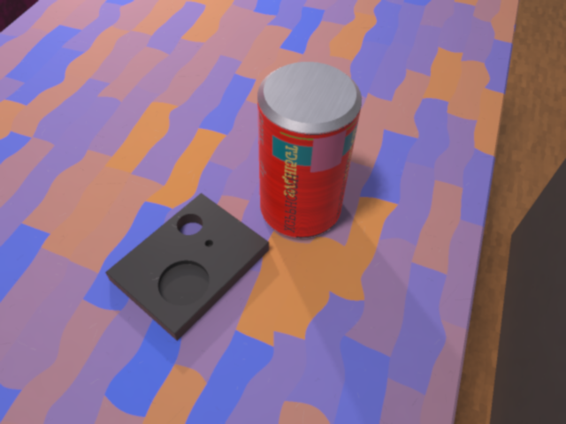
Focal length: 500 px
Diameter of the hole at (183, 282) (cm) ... 4cm
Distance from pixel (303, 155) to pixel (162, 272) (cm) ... 13cm
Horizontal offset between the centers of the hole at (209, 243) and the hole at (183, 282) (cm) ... 4cm
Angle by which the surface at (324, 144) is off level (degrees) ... 90 deg
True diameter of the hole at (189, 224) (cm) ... 2cm
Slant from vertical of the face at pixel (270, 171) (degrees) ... 0 deg
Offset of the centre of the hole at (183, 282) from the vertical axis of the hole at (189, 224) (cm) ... 5cm
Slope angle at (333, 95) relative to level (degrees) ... 0 deg
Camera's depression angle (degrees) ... 54 deg
